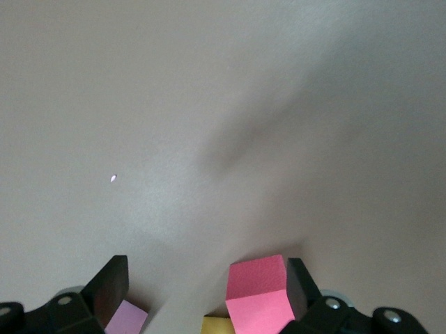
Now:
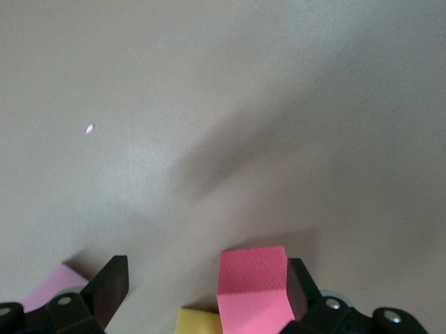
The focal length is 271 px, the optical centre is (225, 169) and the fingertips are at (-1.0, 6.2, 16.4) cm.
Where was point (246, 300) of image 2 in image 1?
[251, 303]
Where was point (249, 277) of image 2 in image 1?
[252, 283]
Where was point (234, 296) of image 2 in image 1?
[240, 299]
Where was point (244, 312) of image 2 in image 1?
[250, 313]
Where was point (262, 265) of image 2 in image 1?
[263, 272]
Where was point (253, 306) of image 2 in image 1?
[257, 308]
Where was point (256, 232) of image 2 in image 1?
[257, 245]
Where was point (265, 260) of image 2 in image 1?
[266, 268]
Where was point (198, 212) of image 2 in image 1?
[206, 233]
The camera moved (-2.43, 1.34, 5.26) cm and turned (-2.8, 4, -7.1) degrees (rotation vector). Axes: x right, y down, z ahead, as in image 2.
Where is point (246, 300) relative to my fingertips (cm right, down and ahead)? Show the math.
Same point in image 1: (251, 303)
Lens distortion: small
With the camera's turn undone = (251, 303) rotated by (2.8, -4, 7.1) degrees = (216, 288)
Shift in x = 216 − 246 = -30 px
Pixels from centre = 216 − 225 = -9 px
Depth = (focal length × move right − pixels from centre × move ahead) ÷ shift = (271 × (-2.43) − (-9) × 5.26) ÷ (-30) = (-658.53 − (-47.34)) ÷ (-30) = -611.19 ÷ (-30) = 20.4 cm
Right of the camera = (x − centre x) × depth ÷ focal length = (246 − 225) × 20.4 ÷ 271 = 1.6 cm
Down from the camera = (y − centre y) × depth ÷ focal length = (300 − 169) × 20.4 ÷ 271 = 9.9 cm
Offset = (right, down, depth) − fingertips = (1.6, 9.9, 20.4) − (-1.0, 6.2, 16.4) = (2.6, 3.7, 4.0) cm
If I closed now, would that point be between the fingertips? no
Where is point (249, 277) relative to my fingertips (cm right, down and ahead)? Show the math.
Same point in image 1: (252, 283)
Lens distortion: small
With the camera's turn undone = (252, 283) rotated by (2.8, -4, 7.1) degrees = (220, 269)
Shift in x = 220 − 249 = -29 px
Pixels from centre = 220 − 225 = -5 px
Depth = (focal length × move right − pixels from centre × move ahead) ÷ shift = (271 × (-2.43) − (-5) × 5.26) ÷ (-29) = (-658.53 − (-26.3)) ÷ (-29) = -632.23 ÷ (-29) = 21.8 cm
Right of the camera = (x − centre x) × depth ÷ focal length = (249 − 225) × 21.8 ÷ 271 = 1.9 cm
Down from the camera = (y − centre y) × depth ÷ focal length = (277 − 169) × 21.8 ÷ 271 = 8.7 cm
Offset = (right, down, depth) − fingertips = (1.9, 8.7, 21.8) − (-1.0, 6.2, 16.4) = (2.9, 2.5, 5.4) cm
If I closed now, would that point be between the fingertips? no
